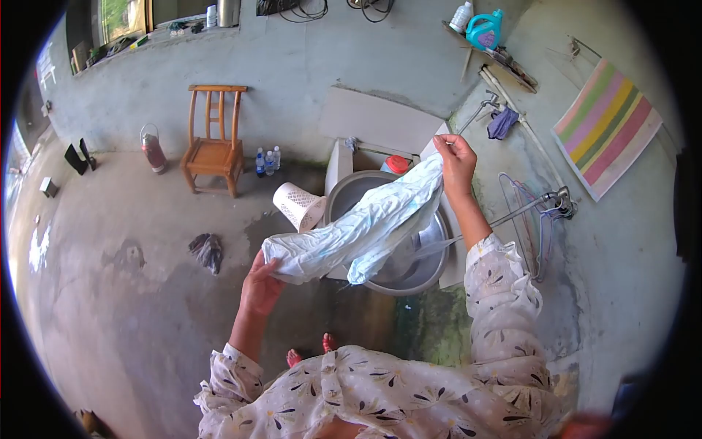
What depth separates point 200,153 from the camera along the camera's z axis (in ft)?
3.989

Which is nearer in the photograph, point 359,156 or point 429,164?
point 429,164

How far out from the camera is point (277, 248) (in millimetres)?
428

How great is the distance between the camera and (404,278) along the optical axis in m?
1.079

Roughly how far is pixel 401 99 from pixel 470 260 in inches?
48.74

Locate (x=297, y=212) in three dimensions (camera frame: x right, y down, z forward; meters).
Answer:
(-0.311, 0.035, 1.335)

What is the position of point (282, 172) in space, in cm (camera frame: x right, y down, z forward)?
(-51.9, -26.5, 168.6)

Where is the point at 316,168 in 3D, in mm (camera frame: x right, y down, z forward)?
(-265, -308, 1803)

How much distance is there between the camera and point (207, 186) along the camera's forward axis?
1391mm

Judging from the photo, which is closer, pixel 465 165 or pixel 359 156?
pixel 465 165

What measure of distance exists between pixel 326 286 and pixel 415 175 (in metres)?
1.132

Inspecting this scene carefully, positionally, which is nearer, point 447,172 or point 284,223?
point 447,172

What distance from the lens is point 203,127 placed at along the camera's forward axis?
1219 millimetres

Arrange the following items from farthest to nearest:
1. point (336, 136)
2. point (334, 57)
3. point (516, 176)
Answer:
point (336, 136) → point (334, 57) → point (516, 176)

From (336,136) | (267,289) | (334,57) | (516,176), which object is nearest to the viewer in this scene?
(267,289)

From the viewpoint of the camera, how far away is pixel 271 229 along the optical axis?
1431 millimetres

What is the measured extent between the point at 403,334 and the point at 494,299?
1264 mm

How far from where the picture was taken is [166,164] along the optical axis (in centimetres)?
145.0

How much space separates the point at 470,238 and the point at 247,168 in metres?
1.810

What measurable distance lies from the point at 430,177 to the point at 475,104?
3.730 feet

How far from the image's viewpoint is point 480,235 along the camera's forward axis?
34.7cm

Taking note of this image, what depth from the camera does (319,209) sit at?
154.0 centimetres

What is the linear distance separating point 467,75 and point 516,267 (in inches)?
51.42
